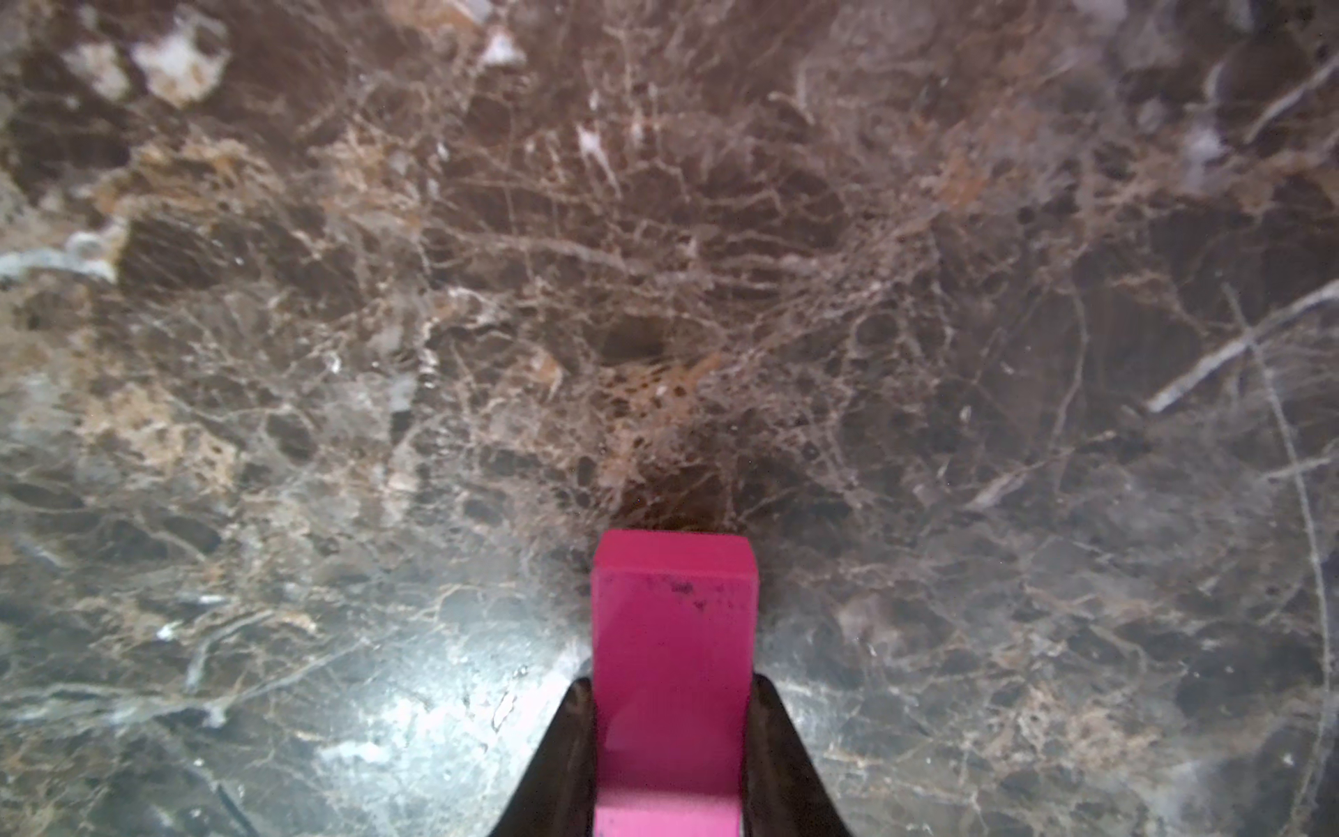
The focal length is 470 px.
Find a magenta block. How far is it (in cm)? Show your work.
Pixel: (671, 582)
Edges: (593, 683), (751, 683)
Apparent span = 751 - 593 = 158 px
Actual span ~ 2.8 cm
Distance from the camera = focal length * actual span / apparent span = 470 * 2.8 / 158 = 8.3 cm
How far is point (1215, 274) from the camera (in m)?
0.091
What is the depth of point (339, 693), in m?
0.103
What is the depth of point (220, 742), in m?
0.105
